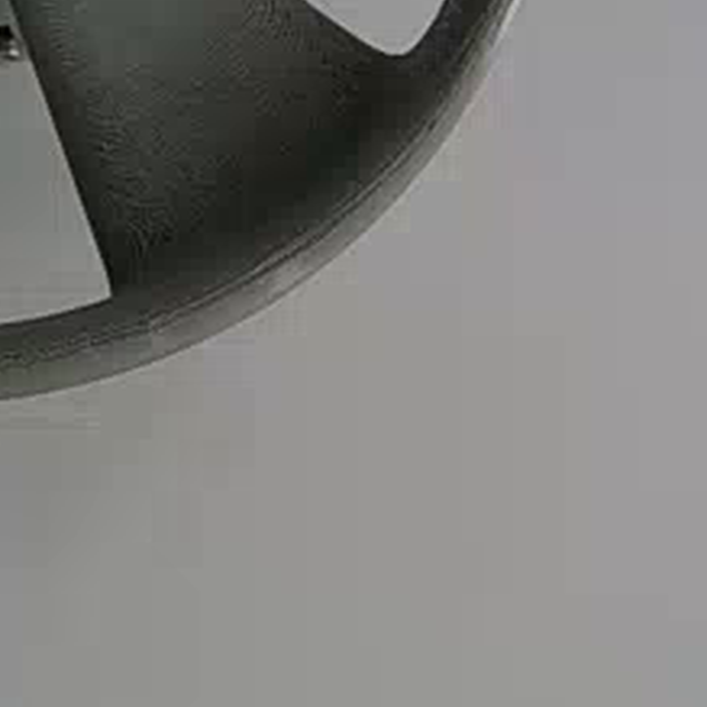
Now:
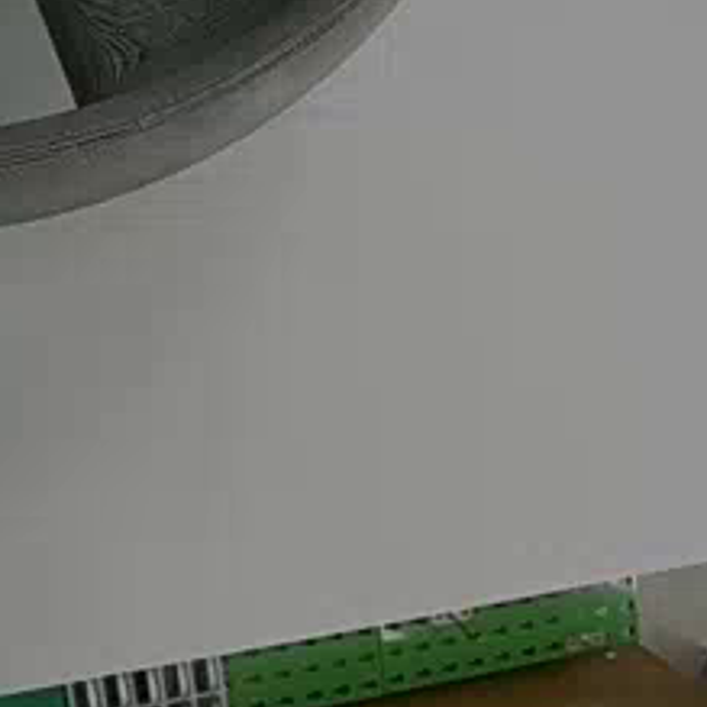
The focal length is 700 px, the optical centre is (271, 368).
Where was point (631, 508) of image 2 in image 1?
[463, 692]
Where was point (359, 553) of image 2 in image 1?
[211, 691]
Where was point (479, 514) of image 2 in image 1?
[324, 674]
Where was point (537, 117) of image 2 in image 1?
[427, 341]
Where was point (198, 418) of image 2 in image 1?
[90, 545]
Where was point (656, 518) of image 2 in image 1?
[485, 705]
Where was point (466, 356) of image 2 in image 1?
[334, 531]
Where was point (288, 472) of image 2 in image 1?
[160, 607]
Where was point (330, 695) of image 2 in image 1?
out of view
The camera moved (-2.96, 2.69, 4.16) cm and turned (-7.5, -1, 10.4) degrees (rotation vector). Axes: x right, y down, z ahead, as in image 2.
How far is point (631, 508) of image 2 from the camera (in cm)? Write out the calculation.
In image 1: (463, 692)
Lens distortion: small
Without the rotation = (463, 692) rotated by (7.5, 1, -10.4) degrees = (512, 550)
Shift in x = 512 - 631 = -119 px
Pixels from centre = 512 - 271 = 241 px
Depth = (focal length · move right - pixels from centre · move ahead) / shift = (700 · (-2.96) - 241 · 4.16) / (-119) = (-2072 - 1002.56) / (-119) = -3074.56 / (-119) = 25.8 cm
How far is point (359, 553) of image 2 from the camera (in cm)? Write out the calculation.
In image 1: (211, 691)
Lens distortion: small
Without the rotation = (211, 691) rotated by (7.5, 1, -10.4) degrees = (274, 590)
Shift in x = 274 - 359 = -85 px
Pixels from centre = 274 - 271 = 3 px
Depth = (focal length · move right - pixels from centre · move ahead) / shift = (700 · (-2.96) - 3 · 4.16) / (-85) = (-2072 - 12.48) / (-85) = -2084.48 / (-85) = 24.5 cm
